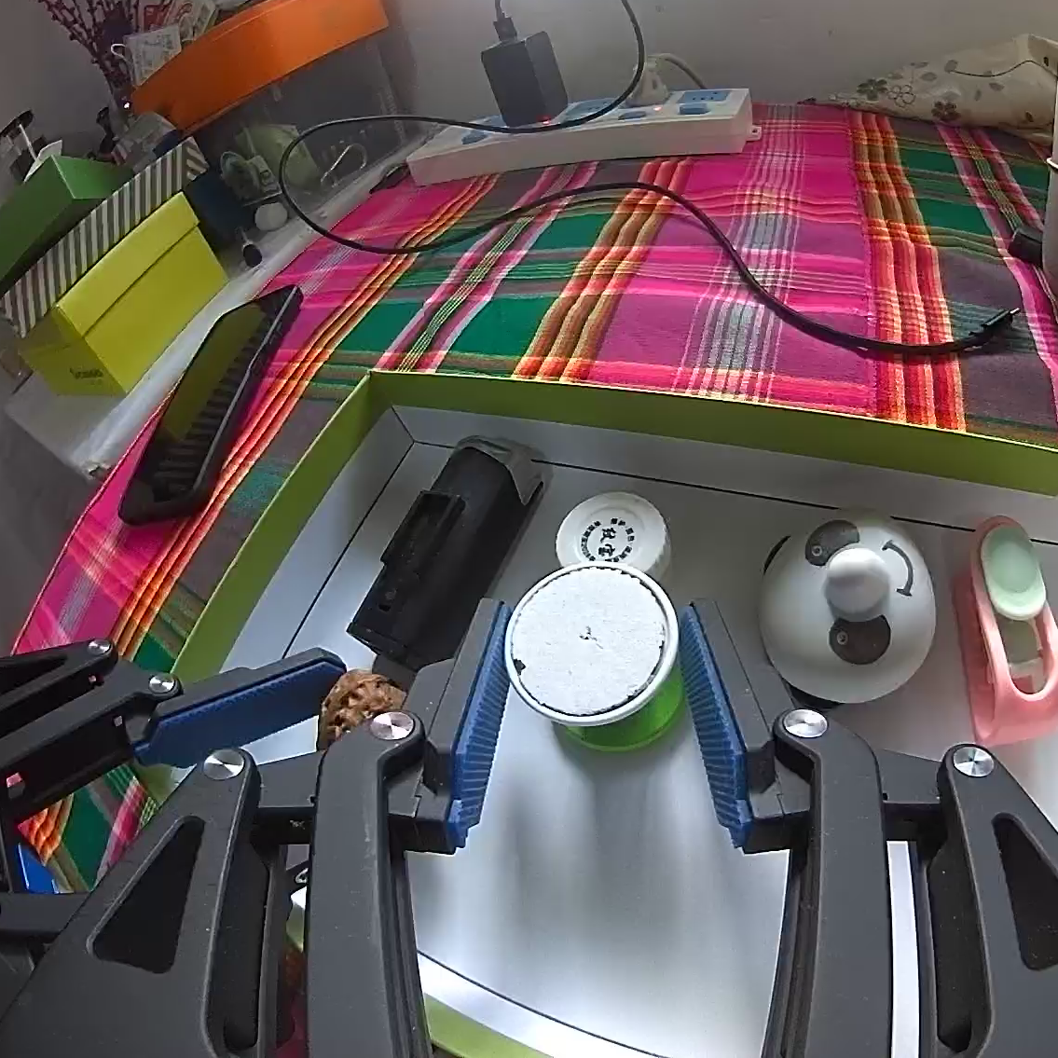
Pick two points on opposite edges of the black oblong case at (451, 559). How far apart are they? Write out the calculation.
Physical size: about 2.9 cm
Edges: (397, 530), (492, 581)
Size in pixels = sqrt((492 - 397)^2 + (581 - 530)^2) = 108 px
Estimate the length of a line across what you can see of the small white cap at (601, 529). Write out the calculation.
Physical size: about 2.7 cm
Edges: (560, 524), (669, 538)
Size in pixels = sqrt((669 - 560)^2 + (538 - 524)^2) = 110 px
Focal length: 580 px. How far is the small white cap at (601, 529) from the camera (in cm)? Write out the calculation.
Depth = focal length * physical size / size in pixels = 580 * 2.7 / 110 = 14.2 cm
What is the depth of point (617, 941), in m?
0.09
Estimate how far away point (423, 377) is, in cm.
16.6
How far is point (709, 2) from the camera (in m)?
0.34
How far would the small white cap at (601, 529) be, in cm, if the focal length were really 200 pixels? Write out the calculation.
Depth = focal length * physical size / size in pixels = 200 * 2.7 / 110 = 4.9 cm
